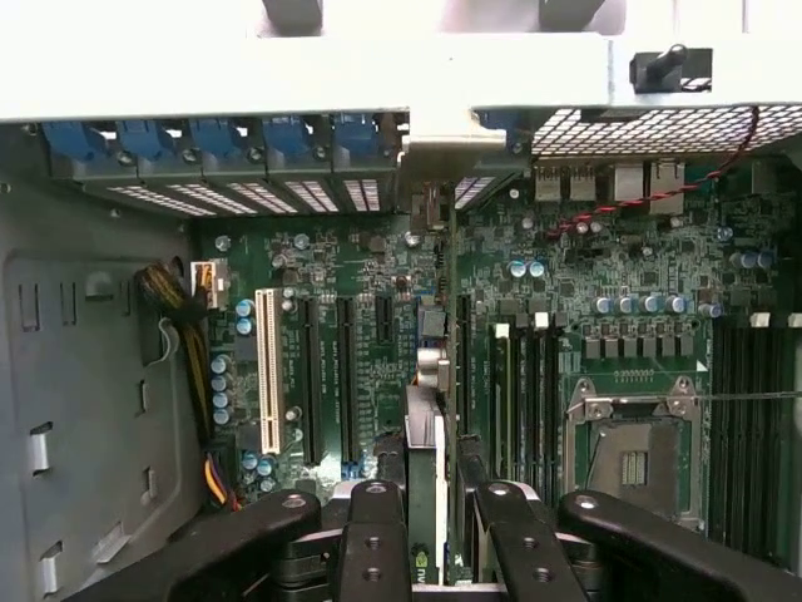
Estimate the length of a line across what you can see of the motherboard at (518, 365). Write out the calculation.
Actual span ≈ 31.1 cm
Edges: (212, 371), (786, 360)
Span in pixels = √((786 - 212)² + (371 - 360)²) = 574 px
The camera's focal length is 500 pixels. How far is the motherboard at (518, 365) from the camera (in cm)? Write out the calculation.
Depth = focal length × actual span / span in pixels = 500 × 31.1 / 574 = 27.1 cm
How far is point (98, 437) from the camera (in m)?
0.176
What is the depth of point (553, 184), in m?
0.245
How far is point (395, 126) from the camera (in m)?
0.150
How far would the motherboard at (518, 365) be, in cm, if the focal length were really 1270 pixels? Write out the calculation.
Depth = focal length × actual span / span in pixels = 1270 × 31.1 / 574 = 68.8 cm
